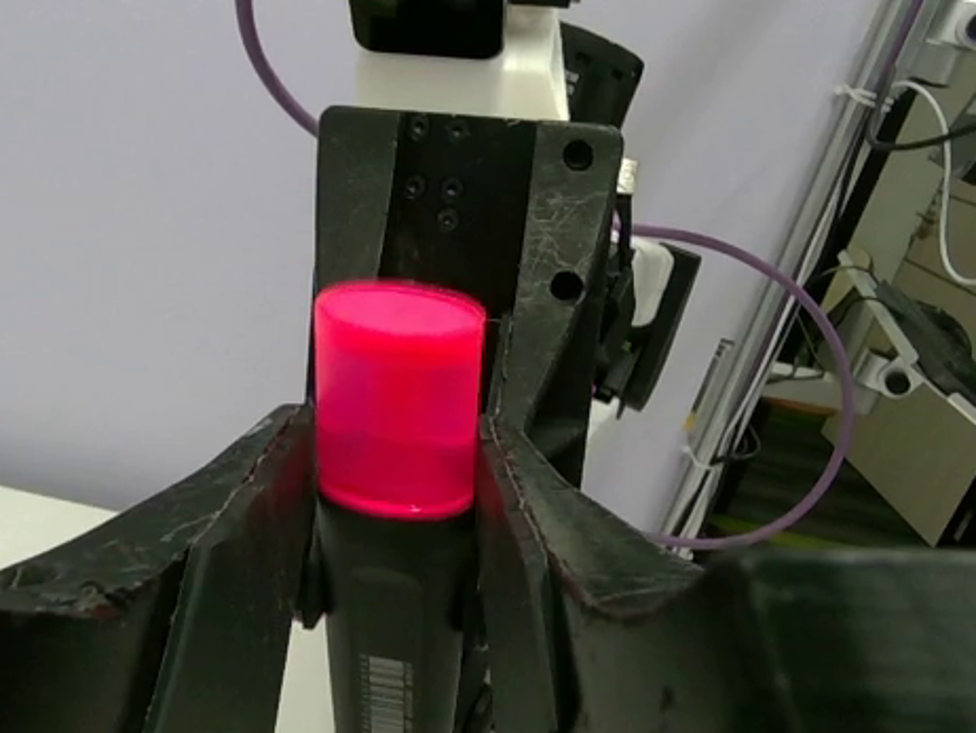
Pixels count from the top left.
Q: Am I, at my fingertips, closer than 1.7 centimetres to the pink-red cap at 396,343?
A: No
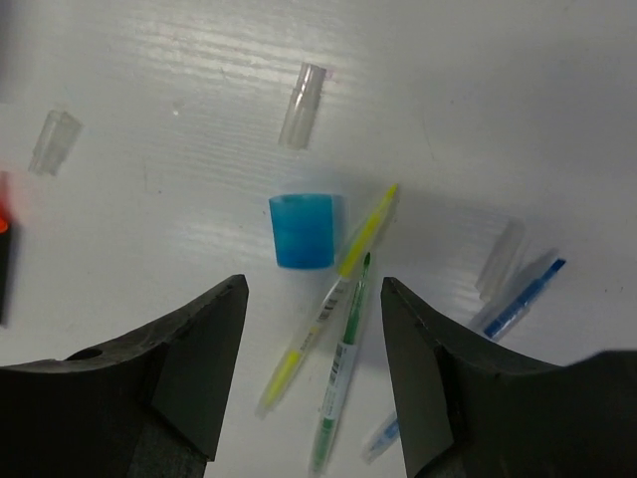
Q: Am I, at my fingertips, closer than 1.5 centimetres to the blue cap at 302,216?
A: No
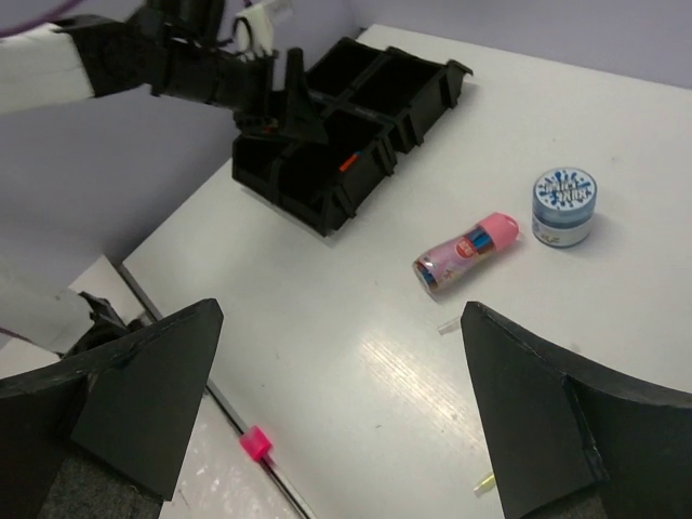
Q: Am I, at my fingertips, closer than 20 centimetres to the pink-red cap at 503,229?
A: No
